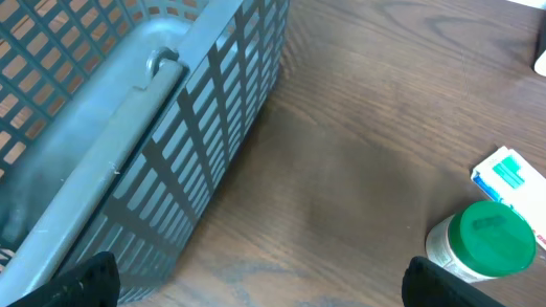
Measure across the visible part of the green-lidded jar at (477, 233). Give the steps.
True span ~ 6.6 cm
Opposite edges: (472, 204), (487, 279)
Span in the image = sqrt((487 - 472)**2 + (279 - 204)**2) = 76 px
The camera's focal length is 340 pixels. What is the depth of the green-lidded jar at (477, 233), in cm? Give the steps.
Depth = focal length * true span / span in the image = 340 * 6.6 / 76 = 29.5 cm
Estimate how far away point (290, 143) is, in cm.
44.2
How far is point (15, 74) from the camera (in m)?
0.366
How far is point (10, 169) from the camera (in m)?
0.411
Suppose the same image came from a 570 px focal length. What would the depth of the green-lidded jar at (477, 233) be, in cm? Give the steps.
Depth = focal length * true span / span in the image = 570 * 6.6 / 76 = 49.5 cm
